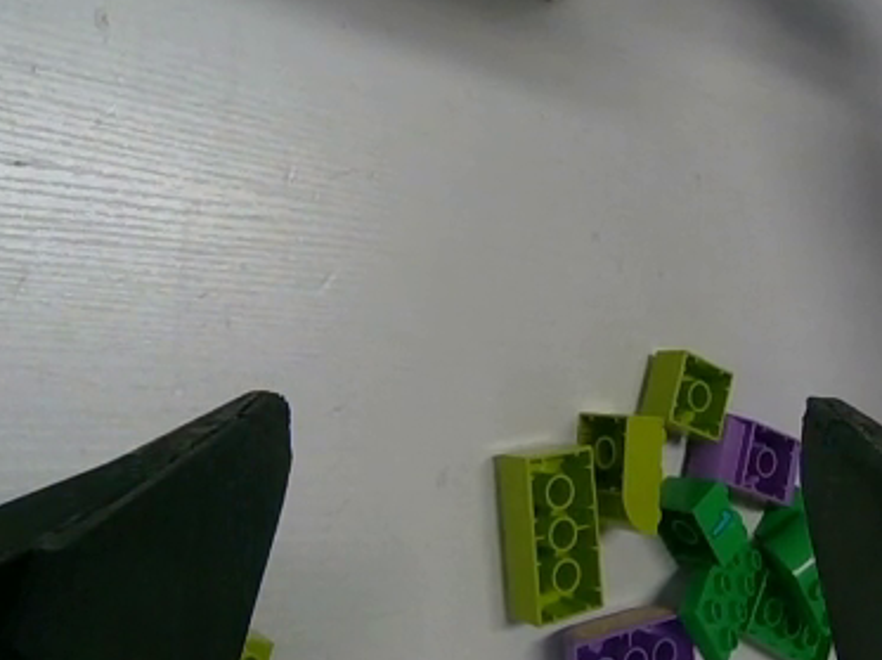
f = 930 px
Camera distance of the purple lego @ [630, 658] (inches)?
14.9 in
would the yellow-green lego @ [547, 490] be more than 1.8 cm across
Yes
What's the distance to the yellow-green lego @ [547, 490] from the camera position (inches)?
13.8 in
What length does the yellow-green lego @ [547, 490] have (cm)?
6.3 cm
